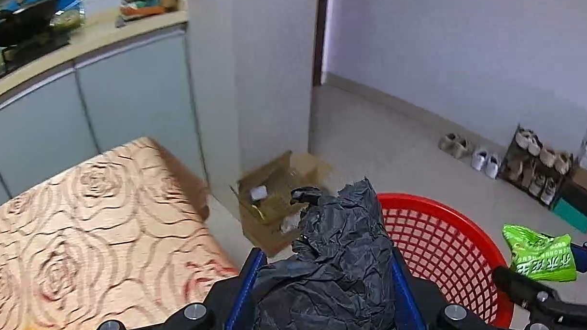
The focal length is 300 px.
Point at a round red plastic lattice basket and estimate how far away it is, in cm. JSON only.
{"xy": [444, 249], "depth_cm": 32.8}
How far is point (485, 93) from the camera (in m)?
1.573
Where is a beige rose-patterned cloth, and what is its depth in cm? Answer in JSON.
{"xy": [112, 238], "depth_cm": 23.6}
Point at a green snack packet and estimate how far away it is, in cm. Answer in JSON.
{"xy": [541, 257], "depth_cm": 15.9}
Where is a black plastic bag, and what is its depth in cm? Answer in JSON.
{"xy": [327, 303], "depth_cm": 9.0}
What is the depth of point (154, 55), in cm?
76.2
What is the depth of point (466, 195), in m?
1.394
